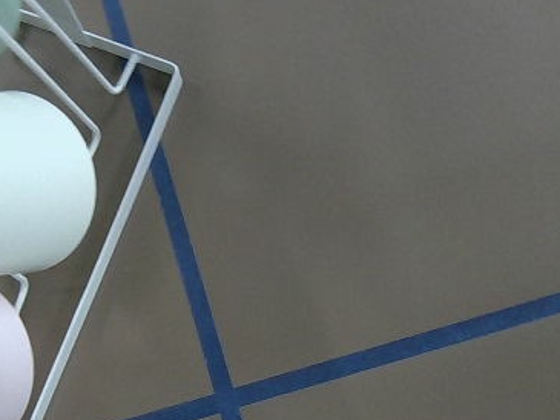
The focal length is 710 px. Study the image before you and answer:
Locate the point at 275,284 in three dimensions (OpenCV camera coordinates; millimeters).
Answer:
(-2, 40, 382)

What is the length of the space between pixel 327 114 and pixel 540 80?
12.0 centimetres

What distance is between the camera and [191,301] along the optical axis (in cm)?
37.9

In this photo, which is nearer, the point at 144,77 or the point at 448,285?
the point at 448,285

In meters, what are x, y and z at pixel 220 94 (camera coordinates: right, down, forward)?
(-0.034, -0.066, 0.410)

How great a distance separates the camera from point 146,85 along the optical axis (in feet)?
1.34

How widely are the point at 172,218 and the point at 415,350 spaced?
148 mm

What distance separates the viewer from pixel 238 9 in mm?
424

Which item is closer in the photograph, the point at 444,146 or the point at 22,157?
the point at 22,157

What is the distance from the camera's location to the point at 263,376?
0.37 metres

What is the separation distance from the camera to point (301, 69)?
41.4 centimetres

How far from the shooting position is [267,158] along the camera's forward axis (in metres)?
0.40

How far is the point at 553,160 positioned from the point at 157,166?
217mm

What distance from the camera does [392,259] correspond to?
15.19 inches

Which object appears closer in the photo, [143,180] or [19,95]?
[19,95]

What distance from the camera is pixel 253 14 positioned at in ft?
1.39

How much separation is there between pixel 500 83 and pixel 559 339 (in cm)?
14.4

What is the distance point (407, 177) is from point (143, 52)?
0.529 ft

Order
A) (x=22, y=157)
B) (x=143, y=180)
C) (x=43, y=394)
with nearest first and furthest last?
(x=22, y=157) → (x=43, y=394) → (x=143, y=180)

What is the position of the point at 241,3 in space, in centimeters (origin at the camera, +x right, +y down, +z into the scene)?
(-2.3, -12.0, 42.5)

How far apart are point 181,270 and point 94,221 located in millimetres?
56

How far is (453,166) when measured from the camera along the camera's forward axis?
0.40 metres

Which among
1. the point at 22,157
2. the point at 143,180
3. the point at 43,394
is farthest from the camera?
the point at 143,180
